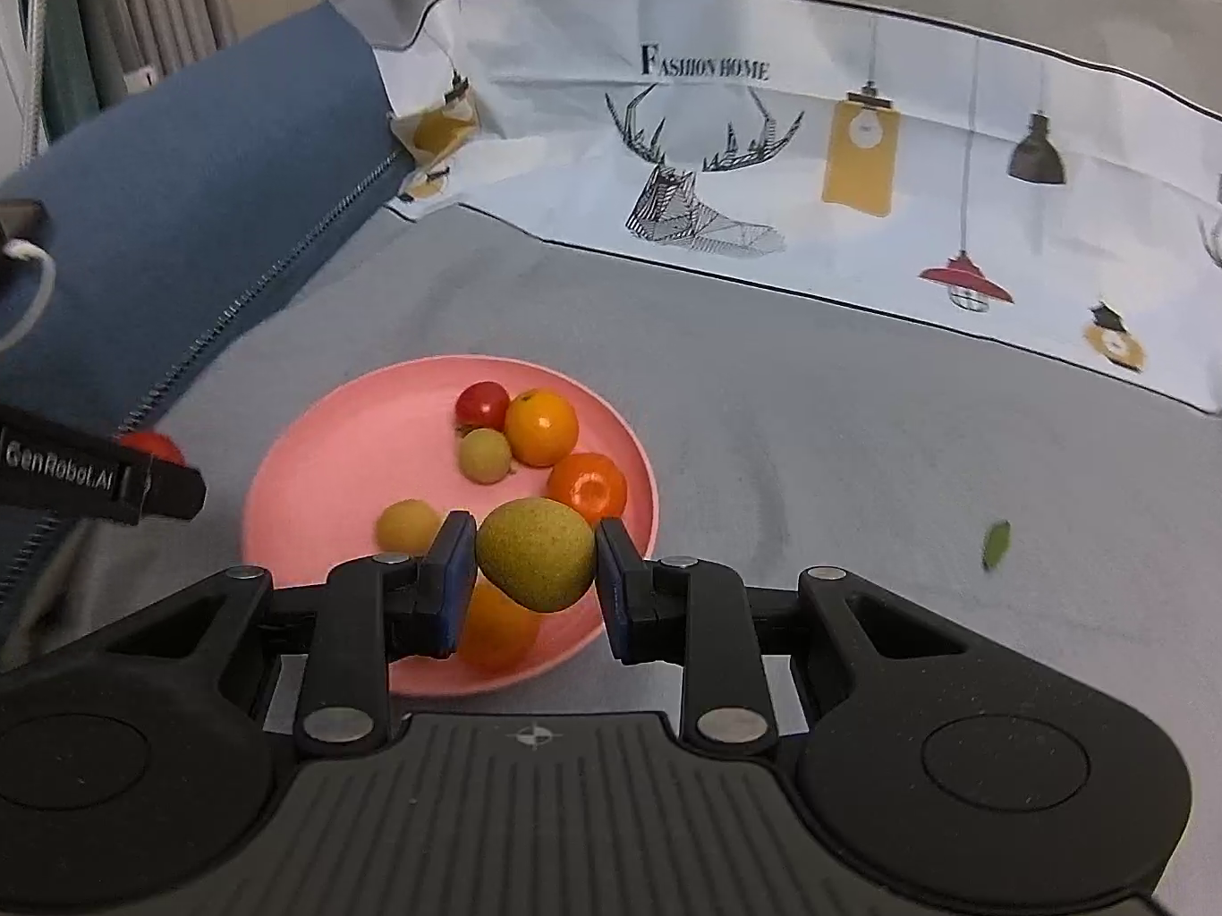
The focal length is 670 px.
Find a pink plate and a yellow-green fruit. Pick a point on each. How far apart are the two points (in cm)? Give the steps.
Pink plate: pixel (376, 443), depth ≈ 36.1 cm
Yellow-green fruit: pixel (535, 547), depth ≈ 13.1 cm
Difference in the image plane ≈ 8.8 cm
Depth difference = 36.1 − 13.1 = 23.0 cm
Total distance = √(difference in the image plane² + depth difference²) = √(8.8² + 23.0²) = 24.6 cm
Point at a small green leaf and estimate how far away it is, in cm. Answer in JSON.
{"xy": [997, 539], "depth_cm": 28.6}
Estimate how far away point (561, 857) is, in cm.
4.2
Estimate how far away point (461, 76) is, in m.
0.561
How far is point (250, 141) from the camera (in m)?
0.422
